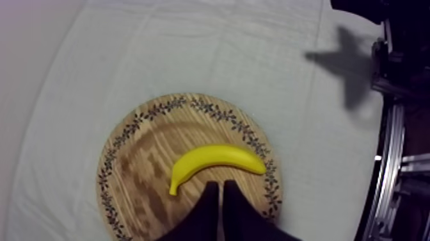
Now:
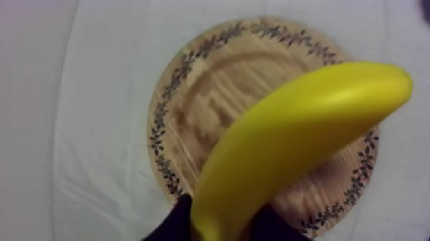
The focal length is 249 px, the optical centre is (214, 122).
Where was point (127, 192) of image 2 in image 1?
[74, 217]
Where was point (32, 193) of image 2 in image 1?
out of view
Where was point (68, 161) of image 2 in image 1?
[28, 181]
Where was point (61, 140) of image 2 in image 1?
[26, 162]
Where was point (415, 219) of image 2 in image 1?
out of view
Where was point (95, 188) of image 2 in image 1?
[47, 209]
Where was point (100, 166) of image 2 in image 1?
[55, 192]
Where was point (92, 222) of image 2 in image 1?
[40, 238]
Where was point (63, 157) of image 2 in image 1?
[24, 176]
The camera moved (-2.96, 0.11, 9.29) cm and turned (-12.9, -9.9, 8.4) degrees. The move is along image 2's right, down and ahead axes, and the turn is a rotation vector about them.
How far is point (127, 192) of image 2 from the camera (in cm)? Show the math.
Match in image 1: (74, 217)
Lens distortion: too large to triangulate
Depth ≈ 41.7 cm
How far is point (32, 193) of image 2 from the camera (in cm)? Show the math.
Match in image 1: out of view, so can't triangulate
Depth ≈ 38.8 cm
